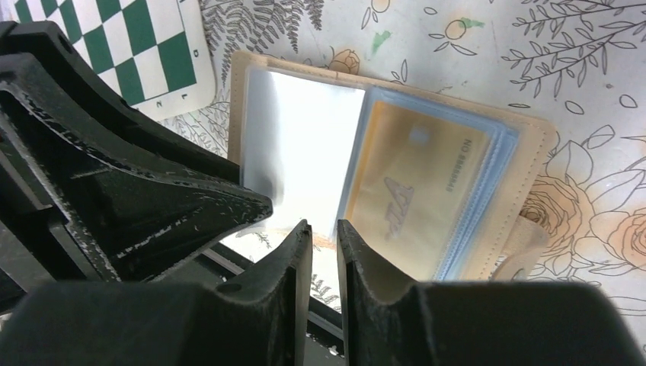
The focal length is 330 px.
[request] Going sideways, which direction moves the gripper toward the beige credit card: right or left?
[reply] Right
[request] Need to move the gripper away from the card holder at (487, 232) — which way sideways should it go?
[reply] Left
[request] Down or up in the picture: which way must the beige credit card go to end up at the card holder at (487, 232)?
[reply] Down
